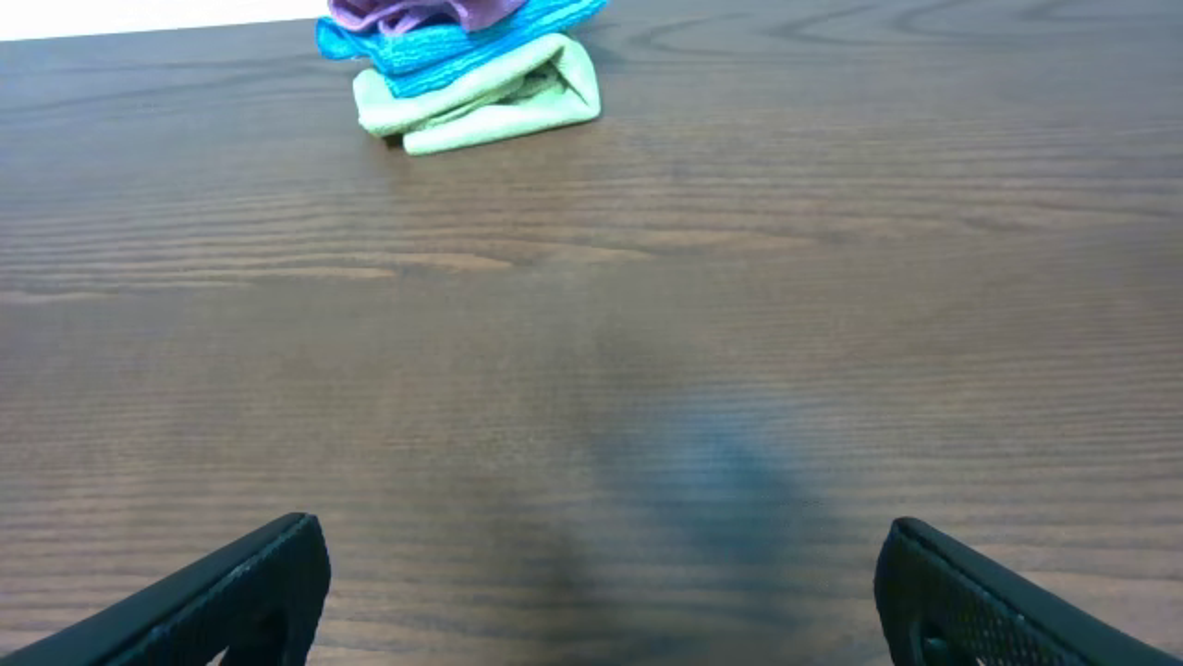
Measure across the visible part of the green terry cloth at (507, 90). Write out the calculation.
Actual size ≈ 15.1 cm
Edges: (359, 119), (595, 73)
Apparent size = sqrt((595 - 359)^2 + (119 - 73)^2) = 240 px
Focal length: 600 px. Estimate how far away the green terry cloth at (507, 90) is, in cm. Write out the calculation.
Distance from the camera = focal length * actual size / apparent size = 600 * 15.1 / 240 = 37.8 cm
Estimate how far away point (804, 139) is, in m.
0.375
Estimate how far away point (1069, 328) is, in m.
0.268
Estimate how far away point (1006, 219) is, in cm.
31.7
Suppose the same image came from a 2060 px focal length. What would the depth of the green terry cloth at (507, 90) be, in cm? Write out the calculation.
Distance from the camera = focal length * actual size / apparent size = 2060 * 15.1 / 240 = 129.6 cm
